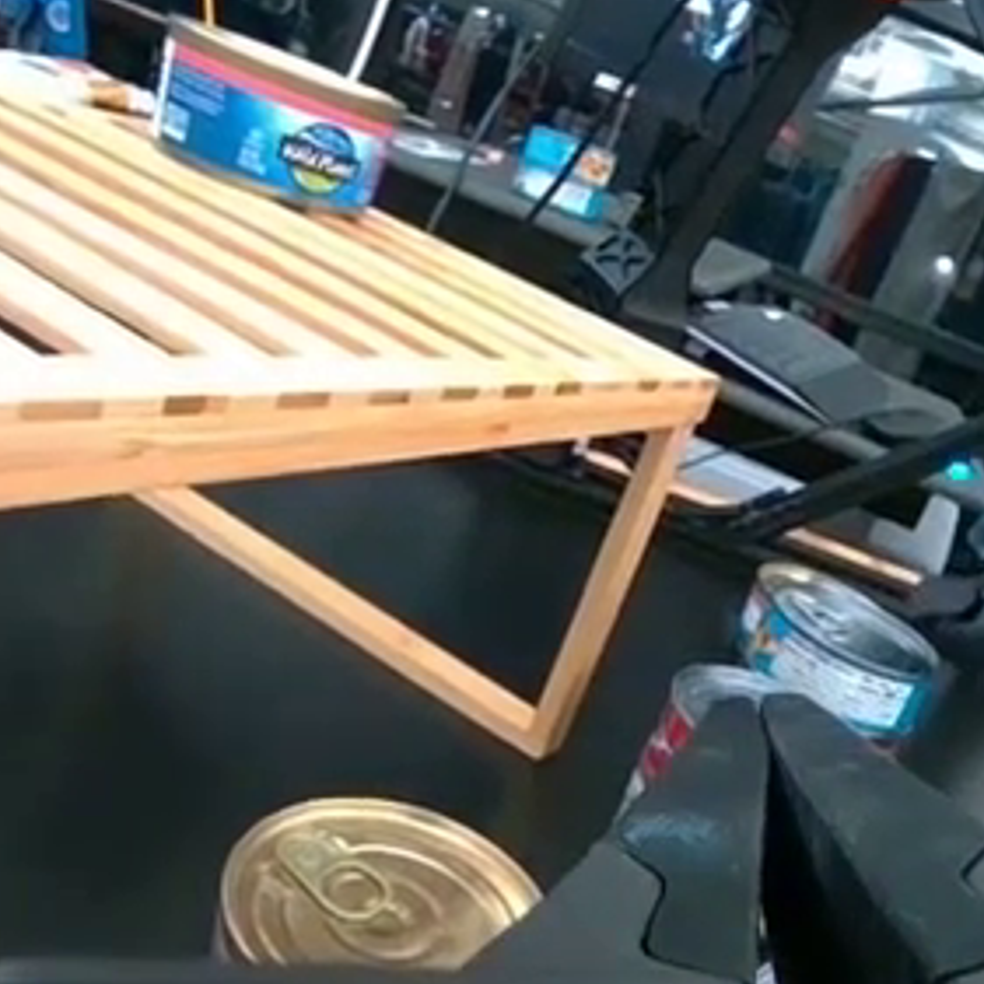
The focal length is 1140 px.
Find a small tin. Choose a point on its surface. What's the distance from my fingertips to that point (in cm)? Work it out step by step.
Where the fingertips would meet: pixel (731, 757), depth ≈ 11.0 cm
Small tin: pixel (278, 124), depth ≈ 32.8 cm
Forward = object depth - fingertip depth = 32.8 - 11.0 = 21.8 cm
Right of the fingertips ≈ -11.1 cm
Down from the fingertips ≈ -14.5 cm
Straight-line distance = sqrt(forward^2 + right^2 + down^2) = sqrt(21.8^2 + (-11.1)^2 + (-14.5)^2) = 28.4 cm
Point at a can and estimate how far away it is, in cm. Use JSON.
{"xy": [362, 884], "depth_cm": 28.3}
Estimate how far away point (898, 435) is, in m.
0.830
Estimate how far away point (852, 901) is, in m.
0.073
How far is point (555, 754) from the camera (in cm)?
45.9
